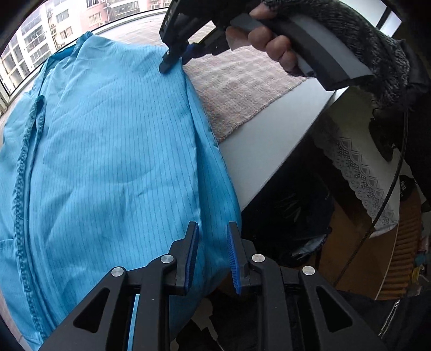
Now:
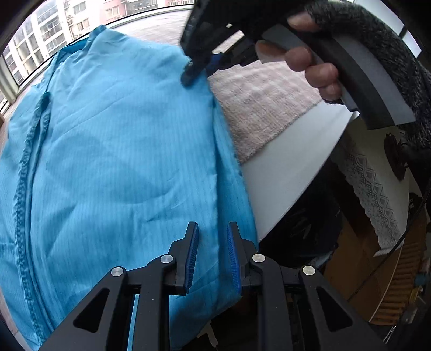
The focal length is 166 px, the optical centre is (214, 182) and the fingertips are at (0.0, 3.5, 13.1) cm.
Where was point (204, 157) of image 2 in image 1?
[184, 135]
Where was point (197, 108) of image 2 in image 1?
[175, 93]
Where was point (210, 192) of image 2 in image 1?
[190, 163]
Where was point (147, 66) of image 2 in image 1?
[131, 65]
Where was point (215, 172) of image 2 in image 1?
[194, 146]
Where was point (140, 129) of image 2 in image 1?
[129, 119]
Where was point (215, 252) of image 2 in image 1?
[197, 216]
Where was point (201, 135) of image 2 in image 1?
[180, 116]
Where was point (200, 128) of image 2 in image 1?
[179, 110]
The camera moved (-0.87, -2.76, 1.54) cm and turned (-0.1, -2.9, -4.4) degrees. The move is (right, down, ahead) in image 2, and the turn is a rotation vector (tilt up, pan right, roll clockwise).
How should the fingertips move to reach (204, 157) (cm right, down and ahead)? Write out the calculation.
In image 1: (184, 135)
Lens distortion: too large to triangulate
Estimated depth ~ 15.5 cm
Right of the camera = (x - centre x) * depth / focal length = (204 - 214) * 15.5 / 166 = -0.9 cm
Down from the camera = (y - centre y) * depth / focal length = (157 - 182) * 15.5 / 166 = -2.3 cm
Offset = (right, down, depth) - fingertips = (-0.9, -2.3, 15.5) - (0.0, 3.5, 13.1) = (-0.9, -5.8, 2.4) cm
Between the fingers? no
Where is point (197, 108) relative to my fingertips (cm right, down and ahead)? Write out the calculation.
In image 1: (175, 93)
Lens distortion: too large to triangulate
Estimated depth ~ 17.4 cm
Right of the camera ~ -1.9 cm
Down from the camera ~ -8.3 cm
Offset = (right, down, depth) - fingertips = (-1.9, -8.3, 17.4) - (0.0, 3.5, 13.1) = (-1.9, -11.8, 4.3) cm
Between the fingers? no
